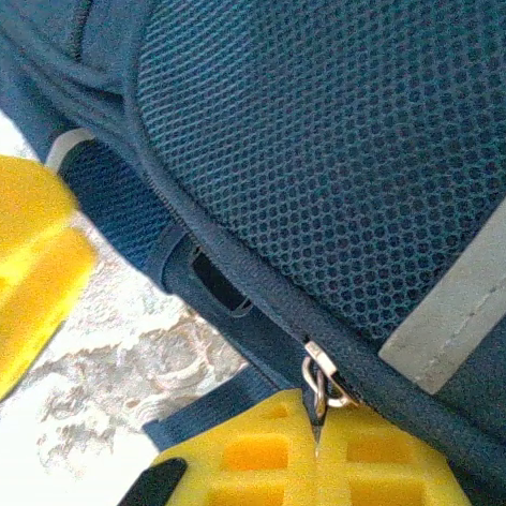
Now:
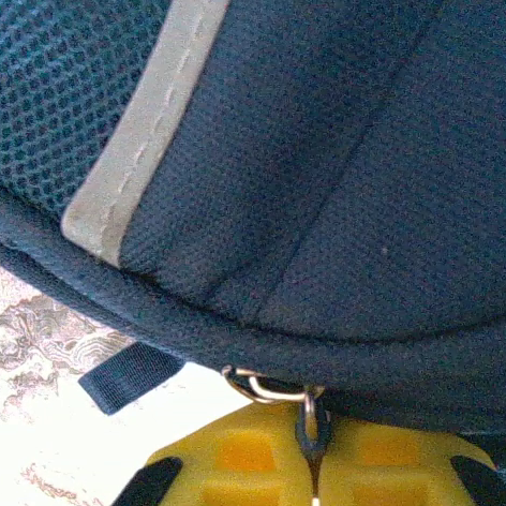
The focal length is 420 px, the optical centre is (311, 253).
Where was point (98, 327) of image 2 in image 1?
[167, 389]
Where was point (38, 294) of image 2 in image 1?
[100, 346]
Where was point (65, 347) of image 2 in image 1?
[126, 405]
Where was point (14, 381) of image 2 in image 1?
[63, 431]
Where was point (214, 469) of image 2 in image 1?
on the gripper
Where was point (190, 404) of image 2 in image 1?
hidden
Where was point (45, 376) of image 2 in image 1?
[99, 432]
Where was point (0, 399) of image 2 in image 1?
[45, 447]
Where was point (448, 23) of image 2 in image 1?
out of view
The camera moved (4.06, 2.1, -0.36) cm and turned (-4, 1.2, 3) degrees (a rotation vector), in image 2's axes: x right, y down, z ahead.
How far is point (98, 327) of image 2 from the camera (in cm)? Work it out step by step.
Same point in image 1: (167, 389)
Lens distortion: small
Corrected for the turn = (167, 389) rotated by (4, -1.2, -3) degrees = (167, 366)
Parallax in x = 167 - 98 = 69 px
Pixels from centre = 167 - 311 = -144 px
Depth = (focal length * move right - pixels from centre * move ahead) / parallax = (420 * 4.06 - (-144) * (-0.36)) / 69 = (1705.2 - 51.84) / 69 = 1653.36 / 69 = 24.0 cm
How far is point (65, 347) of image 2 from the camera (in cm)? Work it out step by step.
Same point in image 1: (126, 405)
Lens distortion: small
Corrected for the turn = (126, 405) rotated by (4, -1.2, -3) degrees = (127, 383)
Parallax in x = 127 - 65 = 62 px
Pixels from centre = 127 - 311 = -184 px
Depth = (focal length * move right - pixels from centre * move ahead) / parallax = (420 * 4.06 - (-184) * (-0.36)) / 62 = (1705.2 - 66.24) / 62 = 1638.96 / 62 = 26.4 cm
